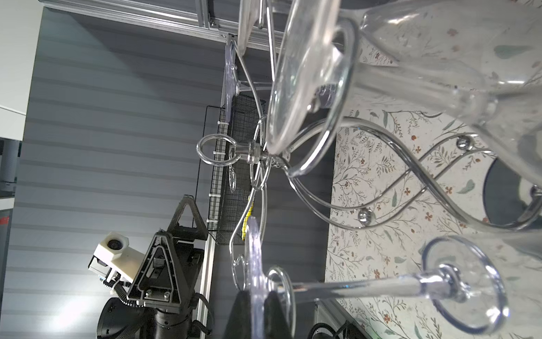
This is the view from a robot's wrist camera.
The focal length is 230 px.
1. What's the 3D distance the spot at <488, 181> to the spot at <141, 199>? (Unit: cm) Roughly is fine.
Best guess: 78 cm.
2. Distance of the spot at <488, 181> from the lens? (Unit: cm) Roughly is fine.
I'd say 31 cm.
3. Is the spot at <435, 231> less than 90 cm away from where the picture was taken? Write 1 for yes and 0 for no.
1
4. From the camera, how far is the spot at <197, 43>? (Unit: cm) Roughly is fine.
Somewhere near 75 cm.
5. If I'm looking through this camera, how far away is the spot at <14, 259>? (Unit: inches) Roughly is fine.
Approximately 24 in.
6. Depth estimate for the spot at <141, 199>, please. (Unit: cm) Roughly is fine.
The camera is 70 cm from the spot at <141, 199>.
